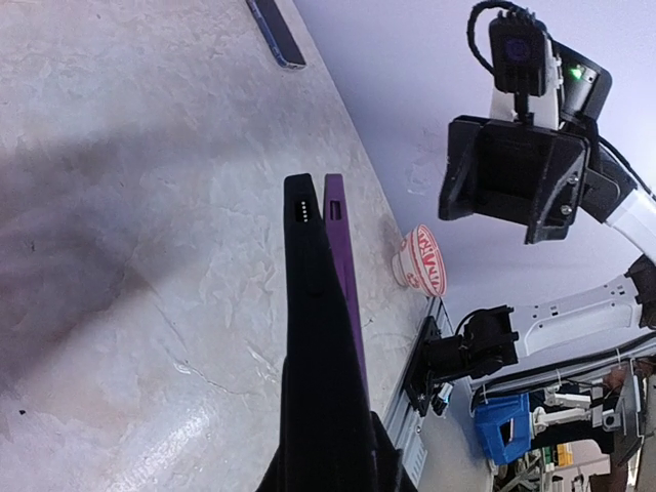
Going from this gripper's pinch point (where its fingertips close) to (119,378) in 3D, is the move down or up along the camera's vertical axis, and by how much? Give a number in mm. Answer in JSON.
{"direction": "down", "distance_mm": 20}

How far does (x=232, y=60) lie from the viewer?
1.140ft

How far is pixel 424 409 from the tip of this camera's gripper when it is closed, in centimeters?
44.1

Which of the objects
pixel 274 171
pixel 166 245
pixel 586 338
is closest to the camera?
pixel 166 245

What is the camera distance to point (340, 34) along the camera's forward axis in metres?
0.63

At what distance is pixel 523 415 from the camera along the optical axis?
31.01 inches

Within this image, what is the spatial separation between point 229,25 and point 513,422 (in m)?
0.97

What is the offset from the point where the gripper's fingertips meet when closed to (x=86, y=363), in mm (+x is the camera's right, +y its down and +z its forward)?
(-125, 9, 56)

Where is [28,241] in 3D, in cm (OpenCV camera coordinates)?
(-15.2, -0.3, 13.9)

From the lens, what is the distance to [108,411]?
0.15m

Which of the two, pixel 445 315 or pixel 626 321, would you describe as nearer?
pixel 626 321

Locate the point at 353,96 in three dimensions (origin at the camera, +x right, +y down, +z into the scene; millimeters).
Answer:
(47, -292, 666)

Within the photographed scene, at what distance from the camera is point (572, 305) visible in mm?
441

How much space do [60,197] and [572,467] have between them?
4357mm

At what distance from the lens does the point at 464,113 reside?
598 millimetres

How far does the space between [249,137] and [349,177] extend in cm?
20.6

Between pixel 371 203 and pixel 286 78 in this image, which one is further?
pixel 371 203

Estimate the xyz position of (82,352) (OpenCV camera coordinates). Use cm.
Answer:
(-12.6, 5.4, 15.0)

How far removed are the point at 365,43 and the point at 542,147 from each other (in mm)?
543

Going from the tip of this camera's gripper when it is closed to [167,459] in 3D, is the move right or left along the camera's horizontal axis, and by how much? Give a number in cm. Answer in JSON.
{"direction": "left", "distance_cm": 9.3}

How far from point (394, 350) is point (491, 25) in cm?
39.9

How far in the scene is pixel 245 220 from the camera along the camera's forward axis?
29.5 cm

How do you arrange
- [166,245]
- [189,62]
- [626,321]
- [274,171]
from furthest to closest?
[626,321] > [274,171] > [189,62] > [166,245]

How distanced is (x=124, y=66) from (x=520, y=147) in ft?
0.94

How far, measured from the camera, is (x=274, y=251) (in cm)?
31.7

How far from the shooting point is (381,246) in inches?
21.28

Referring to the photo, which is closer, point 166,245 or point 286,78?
point 166,245
